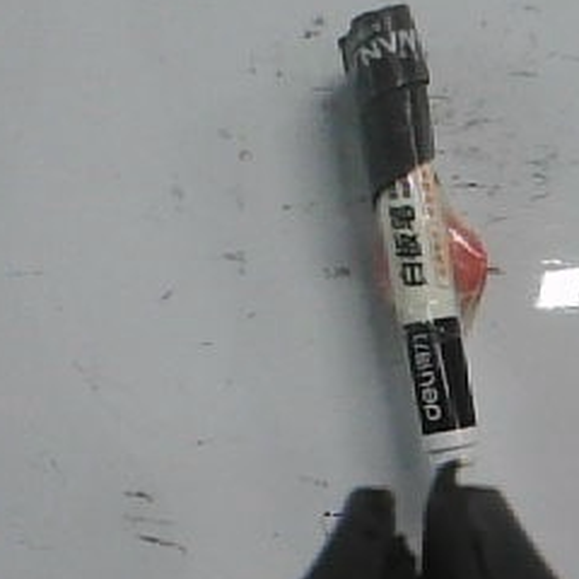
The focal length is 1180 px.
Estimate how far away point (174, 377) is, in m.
0.319
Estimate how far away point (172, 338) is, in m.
0.320
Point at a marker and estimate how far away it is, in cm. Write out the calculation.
Position in the image: (384, 56)
Endpoints: (374, 12), (467, 459)
Apparent span = sqrt((467 - 374)**2 + (459 - 12)**2) = 457 px
Physical span ~ 11.4 cm
Distance from the camera = focal length * physical span / apparent span = 1180 * 11.4 / 457 = 29.4 cm
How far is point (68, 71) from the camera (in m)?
0.326
